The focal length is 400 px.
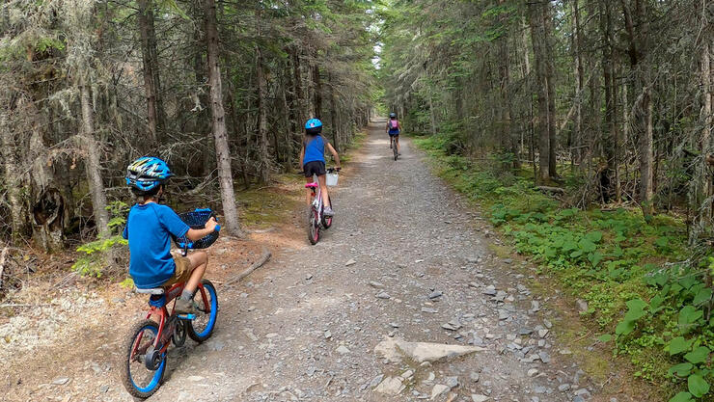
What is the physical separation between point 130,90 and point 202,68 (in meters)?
2.95

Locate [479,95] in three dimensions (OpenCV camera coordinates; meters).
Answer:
(5.04, -4.34, 16.53)

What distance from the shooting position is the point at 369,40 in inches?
741

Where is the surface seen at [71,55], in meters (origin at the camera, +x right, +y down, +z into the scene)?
(-3.89, -1.99, 5.46)

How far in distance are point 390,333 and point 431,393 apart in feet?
3.48

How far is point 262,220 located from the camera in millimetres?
9438

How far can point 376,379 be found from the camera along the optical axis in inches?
144

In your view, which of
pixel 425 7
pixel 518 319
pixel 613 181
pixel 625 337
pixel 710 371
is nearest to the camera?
pixel 710 371

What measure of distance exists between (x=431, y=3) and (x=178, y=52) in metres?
9.06

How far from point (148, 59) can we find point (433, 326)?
342 inches

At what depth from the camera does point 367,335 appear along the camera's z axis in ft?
14.4

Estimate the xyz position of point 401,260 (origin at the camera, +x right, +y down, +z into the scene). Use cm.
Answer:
(74, 98, 659)

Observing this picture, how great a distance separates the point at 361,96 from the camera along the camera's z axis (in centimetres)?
2600

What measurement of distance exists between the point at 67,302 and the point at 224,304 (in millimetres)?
2016

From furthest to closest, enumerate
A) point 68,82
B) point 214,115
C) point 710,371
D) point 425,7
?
point 425,7 → point 214,115 → point 68,82 → point 710,371

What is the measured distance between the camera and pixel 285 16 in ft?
33.0

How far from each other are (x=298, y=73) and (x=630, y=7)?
11.7 meters

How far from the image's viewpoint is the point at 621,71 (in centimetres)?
883

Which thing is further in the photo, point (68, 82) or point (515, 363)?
point (68, 82)

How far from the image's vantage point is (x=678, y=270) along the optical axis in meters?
3.75

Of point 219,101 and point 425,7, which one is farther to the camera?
point 425,7

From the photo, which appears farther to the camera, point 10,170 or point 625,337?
point 10,170

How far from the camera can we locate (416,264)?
6.37 m
